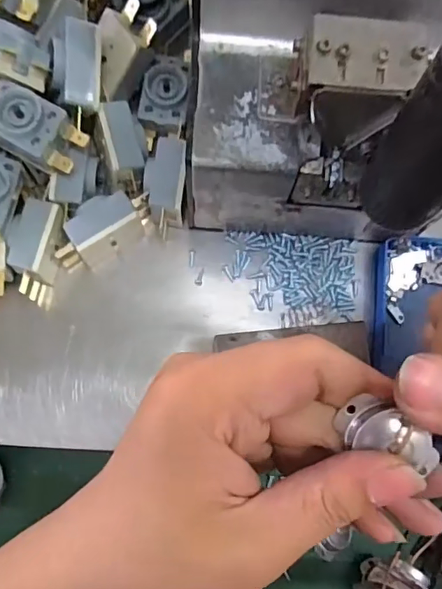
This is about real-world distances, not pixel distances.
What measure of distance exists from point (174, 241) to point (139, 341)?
0.196 feet

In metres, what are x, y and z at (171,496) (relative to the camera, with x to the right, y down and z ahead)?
(-0.015, 0.061, 0.140)

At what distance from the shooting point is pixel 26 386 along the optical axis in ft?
0.88

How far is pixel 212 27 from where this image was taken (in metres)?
0.23

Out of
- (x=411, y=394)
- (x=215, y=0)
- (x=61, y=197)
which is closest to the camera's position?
(x=411, y=394)

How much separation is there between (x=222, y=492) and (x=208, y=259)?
0.17m

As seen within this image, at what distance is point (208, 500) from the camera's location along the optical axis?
0.14 metres

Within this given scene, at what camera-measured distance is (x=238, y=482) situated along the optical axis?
145 millimetres

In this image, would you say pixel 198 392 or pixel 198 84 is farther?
pixel 198 84

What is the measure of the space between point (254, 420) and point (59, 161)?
17.8cm

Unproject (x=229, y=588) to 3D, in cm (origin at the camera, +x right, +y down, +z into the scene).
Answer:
(0.3, 9.6, 14.6)

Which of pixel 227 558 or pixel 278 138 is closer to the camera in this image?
pixel 227 558

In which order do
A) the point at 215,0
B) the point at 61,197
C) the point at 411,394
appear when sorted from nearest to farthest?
the point at 411,394, the point at 215,0, the point at 61,197

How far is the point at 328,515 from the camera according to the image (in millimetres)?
138

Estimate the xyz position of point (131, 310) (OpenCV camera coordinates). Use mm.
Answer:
(-51, 11, 282)

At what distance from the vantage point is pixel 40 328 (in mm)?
278

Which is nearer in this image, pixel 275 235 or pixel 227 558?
pixel 227 558

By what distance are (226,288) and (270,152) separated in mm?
88

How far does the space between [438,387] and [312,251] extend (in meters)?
0.17

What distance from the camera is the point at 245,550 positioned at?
0.474 feet

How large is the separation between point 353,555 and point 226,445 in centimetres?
19.6

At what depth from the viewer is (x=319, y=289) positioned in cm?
28.7

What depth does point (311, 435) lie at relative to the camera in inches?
5.97
